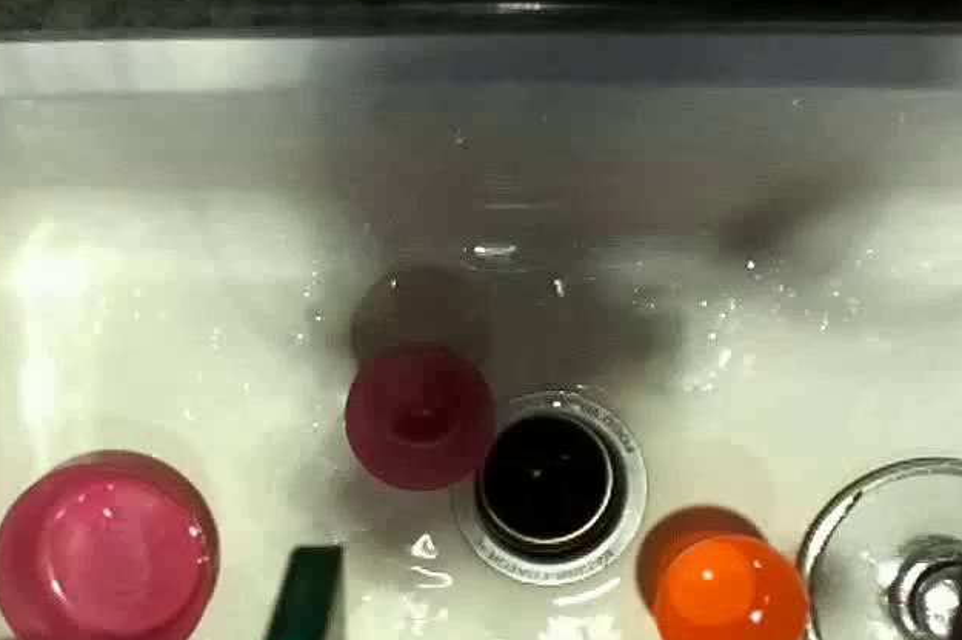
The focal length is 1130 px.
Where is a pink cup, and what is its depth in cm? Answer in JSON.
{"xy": [420, 417], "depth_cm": 57.0}
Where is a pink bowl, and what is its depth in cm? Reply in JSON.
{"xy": [106, 565], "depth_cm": 66.4}
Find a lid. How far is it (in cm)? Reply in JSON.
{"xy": [861, 594], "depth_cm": 64.0}
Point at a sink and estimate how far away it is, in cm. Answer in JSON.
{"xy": [210, 65], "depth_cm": 46.4}
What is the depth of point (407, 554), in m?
0.66
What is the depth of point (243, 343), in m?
0.65
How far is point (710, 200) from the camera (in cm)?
61.2
